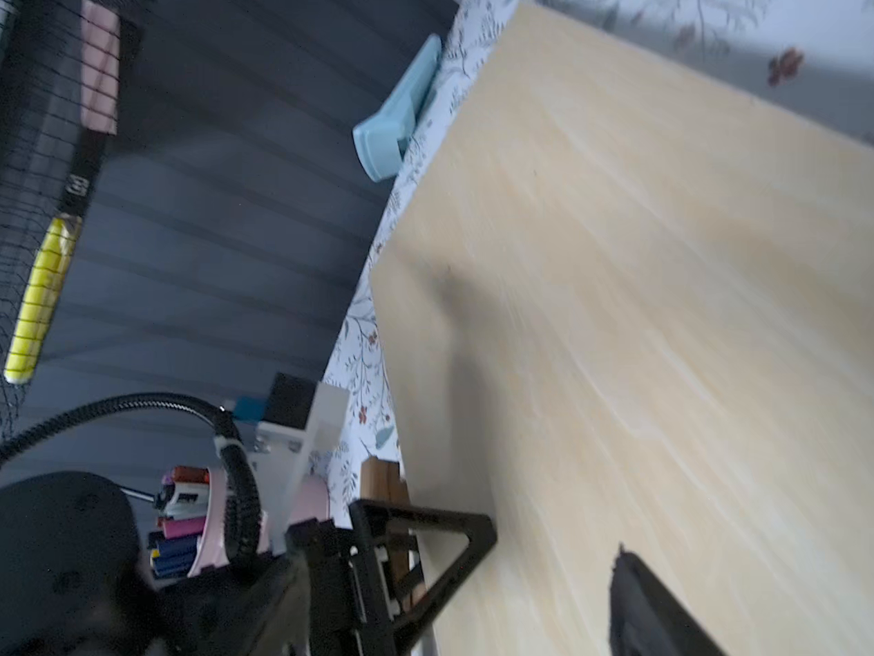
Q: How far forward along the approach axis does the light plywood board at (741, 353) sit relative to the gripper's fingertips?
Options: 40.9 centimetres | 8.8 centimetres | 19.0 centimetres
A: 8.8 centimetres
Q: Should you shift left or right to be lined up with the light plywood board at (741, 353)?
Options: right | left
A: right
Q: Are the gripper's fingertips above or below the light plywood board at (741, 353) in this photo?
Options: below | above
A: below
